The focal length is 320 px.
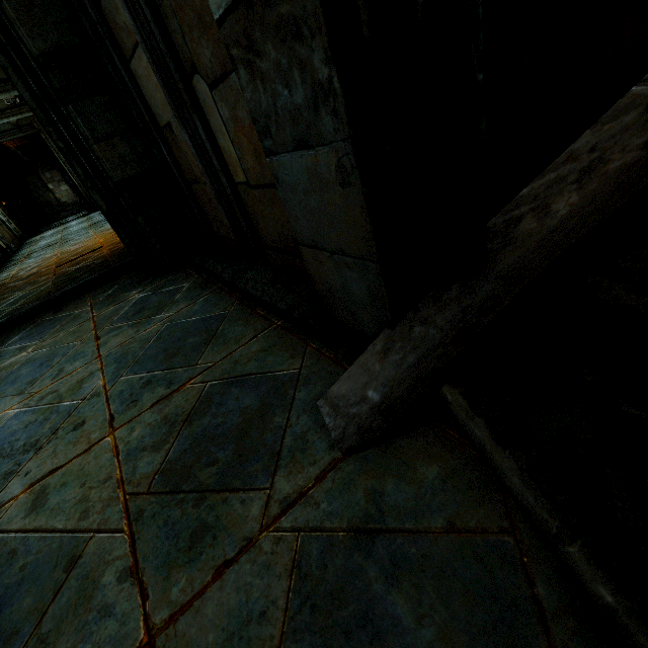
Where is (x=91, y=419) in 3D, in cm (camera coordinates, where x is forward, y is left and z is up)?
(166, 119, -49)

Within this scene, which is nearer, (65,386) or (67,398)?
(67,398)

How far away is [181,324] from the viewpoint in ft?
7.35

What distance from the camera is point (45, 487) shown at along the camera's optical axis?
1.37m

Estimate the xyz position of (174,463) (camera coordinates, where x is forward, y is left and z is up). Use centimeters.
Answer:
(125, 58, -54)

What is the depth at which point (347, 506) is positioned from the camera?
93cm

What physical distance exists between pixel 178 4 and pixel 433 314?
169 cm

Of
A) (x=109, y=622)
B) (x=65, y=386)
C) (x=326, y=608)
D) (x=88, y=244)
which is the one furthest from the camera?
(x=88, y=244)

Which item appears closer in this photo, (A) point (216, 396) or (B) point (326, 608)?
(B) point (326, 608)

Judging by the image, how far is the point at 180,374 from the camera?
1.75 metres

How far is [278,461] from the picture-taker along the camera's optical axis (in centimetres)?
112

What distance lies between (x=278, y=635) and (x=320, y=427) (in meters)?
0.56

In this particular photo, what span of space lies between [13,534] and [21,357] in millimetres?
2016

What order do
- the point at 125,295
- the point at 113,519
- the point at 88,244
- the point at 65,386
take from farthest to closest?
1. the point at 88,244
2. the point at 125,295
3. the point at 65,386
4. the point at 113,519

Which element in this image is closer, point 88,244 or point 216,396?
point 216,396

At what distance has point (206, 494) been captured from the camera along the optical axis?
110cm

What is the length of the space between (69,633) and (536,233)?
1676mm

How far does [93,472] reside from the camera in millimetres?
1350

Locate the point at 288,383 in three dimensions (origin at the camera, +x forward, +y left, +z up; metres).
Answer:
(1.43, 0.16, -0.26)

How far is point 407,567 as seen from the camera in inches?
30.5

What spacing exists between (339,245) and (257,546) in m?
0.94

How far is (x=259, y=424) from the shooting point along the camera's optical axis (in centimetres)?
128

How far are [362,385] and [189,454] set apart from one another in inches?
29.1
